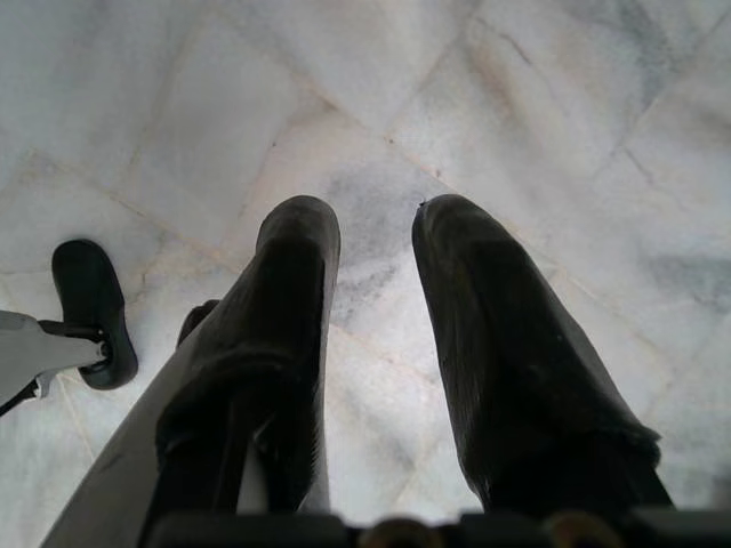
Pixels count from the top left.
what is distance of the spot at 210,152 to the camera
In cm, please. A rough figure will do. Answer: It's 59 cm away.
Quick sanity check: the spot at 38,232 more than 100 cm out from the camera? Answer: no
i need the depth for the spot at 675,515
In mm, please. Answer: Its depth is about 61 mm.
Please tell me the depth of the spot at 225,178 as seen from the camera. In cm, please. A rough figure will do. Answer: Roughly 60 cm from the viewpoint.
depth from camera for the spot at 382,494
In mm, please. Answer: Roughly 674 mm from the viewpoint.
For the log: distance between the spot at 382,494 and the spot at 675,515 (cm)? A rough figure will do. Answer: Straight line: 68 cm.
